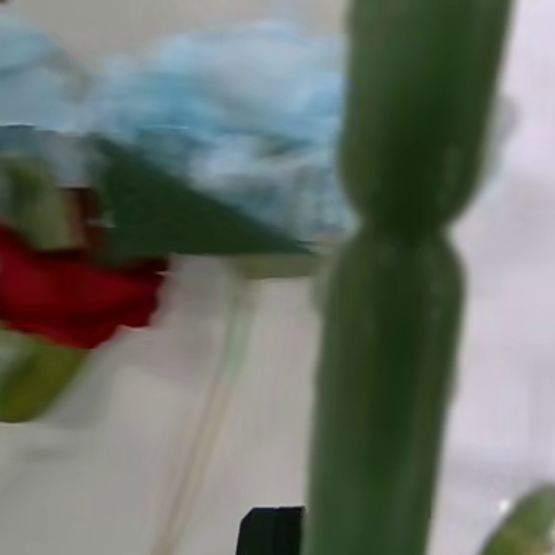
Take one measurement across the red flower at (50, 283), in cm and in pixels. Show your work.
Physical size ≈ 3.7 cm
Opposite edges: (39, 334), (58, 251)
Size in pixels = √((58 − 39)² + (334 − 251)²) = 85 px
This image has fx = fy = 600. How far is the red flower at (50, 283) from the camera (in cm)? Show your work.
Depth = focal length × physical size / size in pixels = 600 × 3.7 / 85 = 26.1 cm
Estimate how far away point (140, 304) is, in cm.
25.8
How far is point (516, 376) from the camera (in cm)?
27.9
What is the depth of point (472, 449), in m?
0.29
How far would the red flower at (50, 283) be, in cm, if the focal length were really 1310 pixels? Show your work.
Depth = focal length × physical size / size in pixels = 1310 × 3.7 / 85 = 57.0 cm
